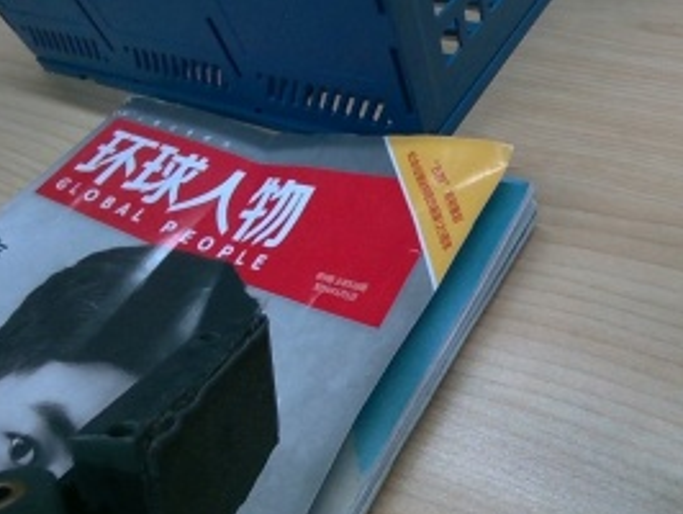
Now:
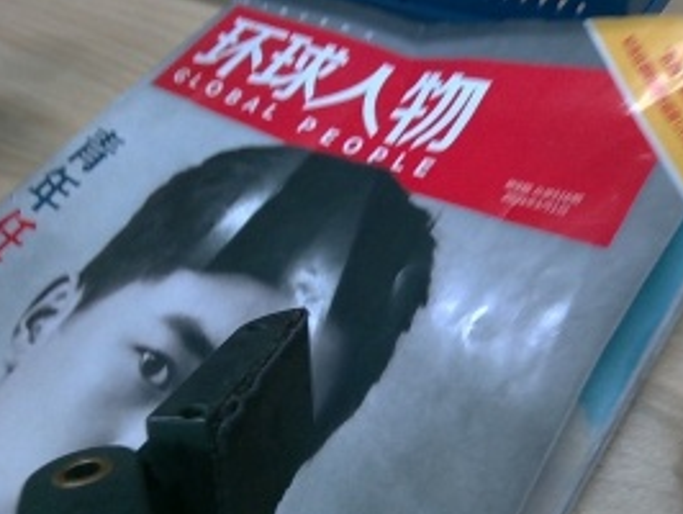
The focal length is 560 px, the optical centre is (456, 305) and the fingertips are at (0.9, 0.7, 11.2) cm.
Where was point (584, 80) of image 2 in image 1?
[379, 187]
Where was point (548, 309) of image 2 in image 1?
[333, 380]
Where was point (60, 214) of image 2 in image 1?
out of view
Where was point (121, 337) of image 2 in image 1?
out of view
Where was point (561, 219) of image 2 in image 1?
[350, 305]
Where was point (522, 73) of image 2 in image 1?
[338, 180]
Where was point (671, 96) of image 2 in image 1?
[436, 201]
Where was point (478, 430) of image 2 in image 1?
[275, 481]
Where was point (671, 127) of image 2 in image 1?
[433, 226]
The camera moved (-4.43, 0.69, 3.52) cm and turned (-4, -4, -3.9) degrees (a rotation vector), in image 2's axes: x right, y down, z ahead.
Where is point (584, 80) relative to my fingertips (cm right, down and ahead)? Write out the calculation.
Same point in image 1: (379, 187)
Lens distortion: small
With the camera's turn undone = (379, 187) rotated by (4, 4, 3.9) degrees = (427, 143)
Shift in x = 427 - 584 = -157 px
Pixels from centre = 427 - 456 = -29 px
Depth = (focal length * move right - pixels from centre * move ahead) / shift = (560 * (-4.43) - (-29) * 3.52) / (-157) = (-2480.8 - (-102.08)) / (-157) = -2378.72 / (-157) = 15.2 cm
Right of the camera = (x - centre x) * depth / focal length = (584 - 456) * 15.2 / 560 = 3.5 cm
Down from the camera = (y - centre y) * depth / focal length = (80 - 305) * 15.2 / 560 = -6.1 cm
From the fingertips = (right, down, depth) - fingertips = (3.5, -6.1, 15.2) - (0.9, 0.7, 11.2) = (2.6, -6.8, 4.0) cm
If I closed now, would that point be between the fingertips? no
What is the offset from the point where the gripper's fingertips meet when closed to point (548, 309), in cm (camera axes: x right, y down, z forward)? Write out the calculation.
Same point in image 1: (333, 380)
Lens distortion: small
With the camera's turn undone = (333, 380) rotated by (4, 4, 3.9) degrees = (371, 333)
Shift in x = 371 - 548 = -177 px
Pixels from centre = 371 - 456 = -85 px
Depth = (focal length * move right - pixels from centre * move ahead) / shift = (560 * (-4.43) - (-85) * 3.52) / (-177) = (-2480.8 - (-299.2)) / (-177) = -2181.6 / (-177) = 12.3 cm
Right of the camera = (x - centre x) * depth / focal length = (548 - 456) * 12.3 / 560 = 2.0 cm
Down from the camera = (y - centre y) * depth / focal length = (309 - 305) * 12.3 / 560 = 0.1 cm
From the fingertips = (right, down, depth) - fingertips = (2.0, 0.1, 12.3) - (0.9, 0.7, 11.2) = (1.1, -0.6, 1.1) cm
If I closed now, would that point be between the fingertips? maybe
